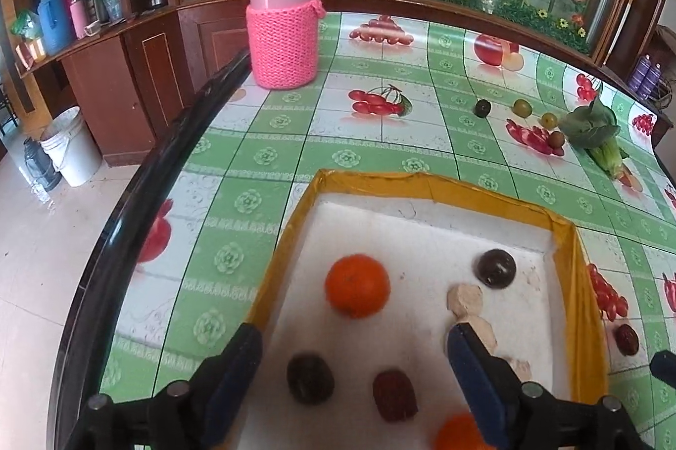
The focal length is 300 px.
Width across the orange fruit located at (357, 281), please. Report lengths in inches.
1.4 in
